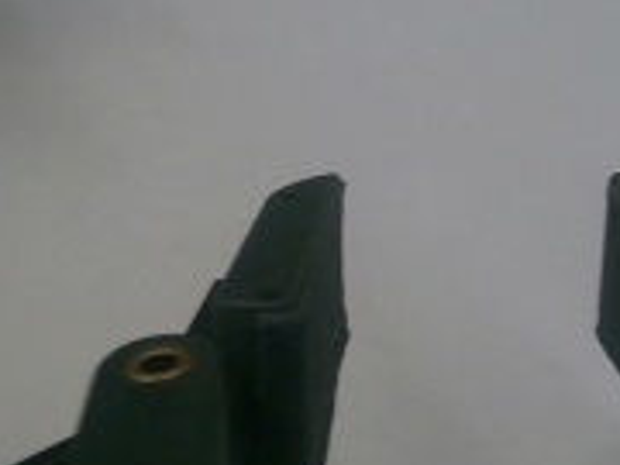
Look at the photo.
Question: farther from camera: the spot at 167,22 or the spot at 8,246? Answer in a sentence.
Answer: Measured from the camera, the farther of the spot at 167,22 and the spot at 8,246 is the spot at 167,22.

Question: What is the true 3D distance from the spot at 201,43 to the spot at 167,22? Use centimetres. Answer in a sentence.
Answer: The spot at 167,22 lies at a distance from the spot at 201,43 of about 2.5 centimeters.

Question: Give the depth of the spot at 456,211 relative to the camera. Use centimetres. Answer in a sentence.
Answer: The spot at 456,211 appears at a camera distance of 26.0 centimeters.

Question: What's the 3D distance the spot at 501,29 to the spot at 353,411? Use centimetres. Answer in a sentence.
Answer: The spot at 501,29 and the spot at 353,411 are 20.7 centimeters apart.

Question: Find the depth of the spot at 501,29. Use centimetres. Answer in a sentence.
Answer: From the viewpoint of this photo, the spot at 501,29 is 33.8 centimeters away.

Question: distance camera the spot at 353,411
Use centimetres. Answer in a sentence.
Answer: The picture puts the spot at 353,411 at a depth of 21.1 centimeters.

